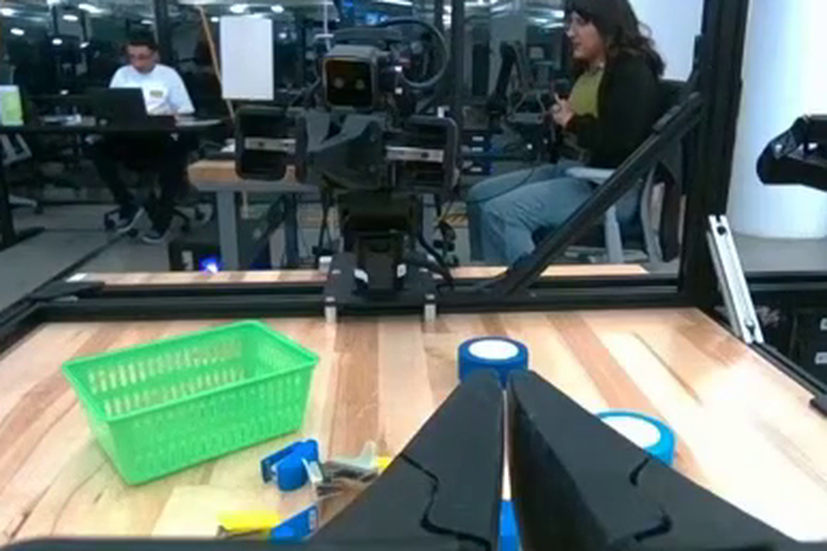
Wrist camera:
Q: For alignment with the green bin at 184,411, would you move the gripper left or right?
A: left
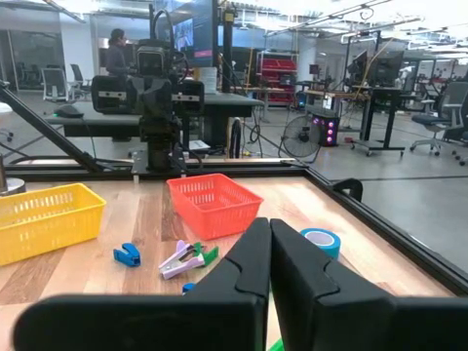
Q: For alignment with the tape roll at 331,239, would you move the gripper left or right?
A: right
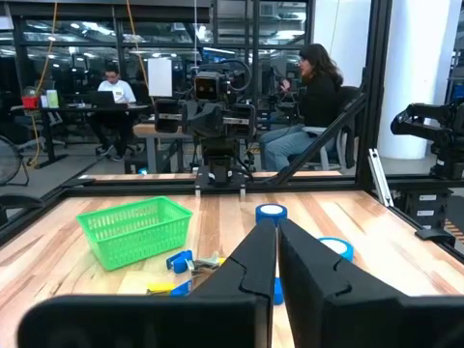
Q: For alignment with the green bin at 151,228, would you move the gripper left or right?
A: left
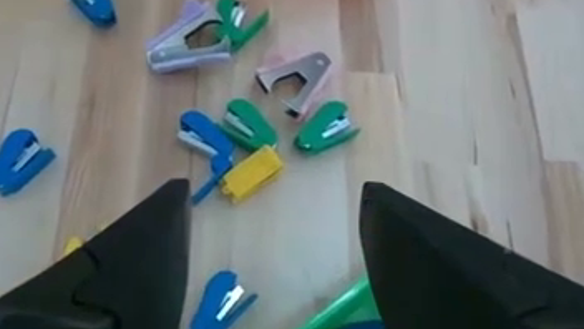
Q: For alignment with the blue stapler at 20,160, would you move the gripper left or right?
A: left
